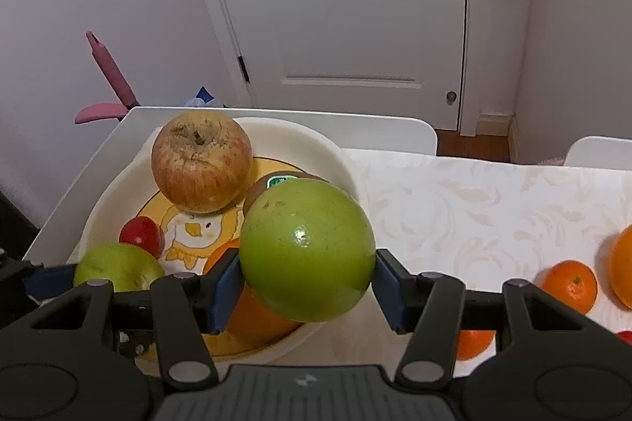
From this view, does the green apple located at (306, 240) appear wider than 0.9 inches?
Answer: Yep
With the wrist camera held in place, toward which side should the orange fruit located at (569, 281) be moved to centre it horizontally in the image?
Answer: Left
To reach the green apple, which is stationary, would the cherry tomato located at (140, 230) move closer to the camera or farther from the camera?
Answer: Closer
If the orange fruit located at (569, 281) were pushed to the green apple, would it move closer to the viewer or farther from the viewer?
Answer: Closer
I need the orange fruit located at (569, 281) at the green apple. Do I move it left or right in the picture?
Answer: Left
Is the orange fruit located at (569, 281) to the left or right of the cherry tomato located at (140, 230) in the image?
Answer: Right
